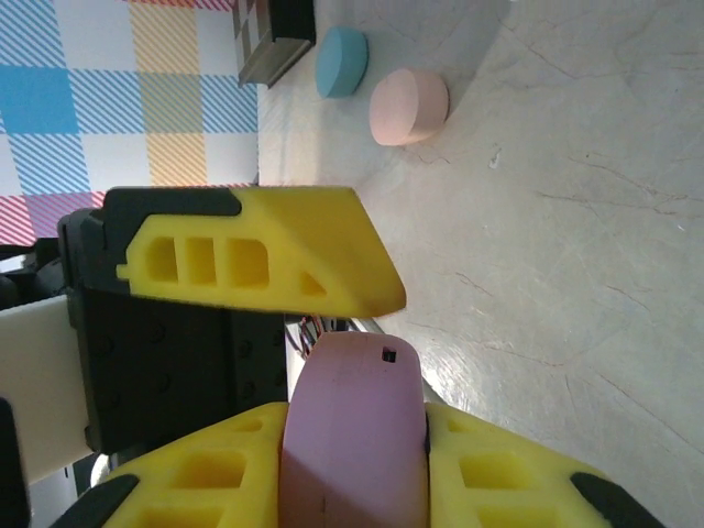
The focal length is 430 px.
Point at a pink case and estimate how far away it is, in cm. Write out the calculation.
Pixel: (353, 453)
Edges: (285, 430), (425, 430)
Size in pixels = 425 - 285 = 140 px
Actual size ≈ 2.4 cm
Depth = focal length · actual size / size in pixels = 430 · 2.4 / 140 = 7.4 cm
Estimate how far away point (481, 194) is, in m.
0.235
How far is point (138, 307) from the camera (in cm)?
12.7
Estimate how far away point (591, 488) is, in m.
0.059
